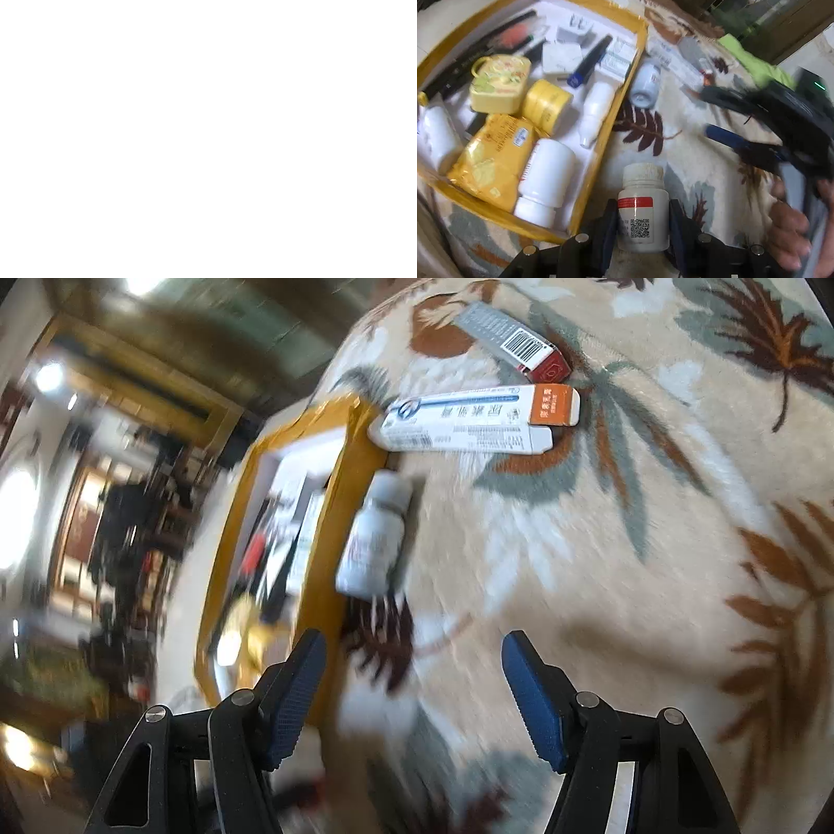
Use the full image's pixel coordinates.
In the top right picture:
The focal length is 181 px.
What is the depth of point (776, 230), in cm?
13.7
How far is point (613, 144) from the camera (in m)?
0.179
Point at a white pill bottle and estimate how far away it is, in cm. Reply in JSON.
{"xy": [642, 193], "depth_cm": 10.5}
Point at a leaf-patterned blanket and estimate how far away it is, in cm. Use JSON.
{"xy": [692, 170], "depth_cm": 22.5}
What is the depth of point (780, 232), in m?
0.131
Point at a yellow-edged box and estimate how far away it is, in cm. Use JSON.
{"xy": [609, 124], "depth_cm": 15.2}
